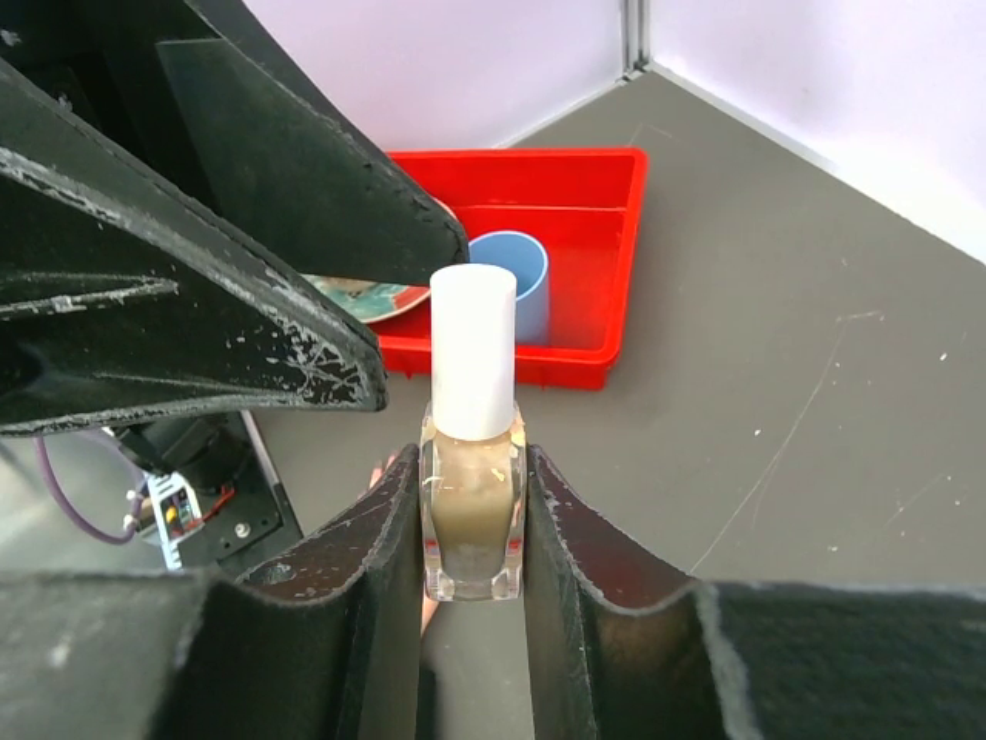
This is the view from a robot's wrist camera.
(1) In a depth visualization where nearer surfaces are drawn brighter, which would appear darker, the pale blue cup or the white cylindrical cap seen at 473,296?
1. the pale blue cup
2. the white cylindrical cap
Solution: 1
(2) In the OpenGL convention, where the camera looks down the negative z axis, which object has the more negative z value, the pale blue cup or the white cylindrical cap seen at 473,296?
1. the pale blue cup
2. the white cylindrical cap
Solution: 1
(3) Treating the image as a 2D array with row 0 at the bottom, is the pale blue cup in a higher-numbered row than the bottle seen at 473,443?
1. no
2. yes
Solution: 2
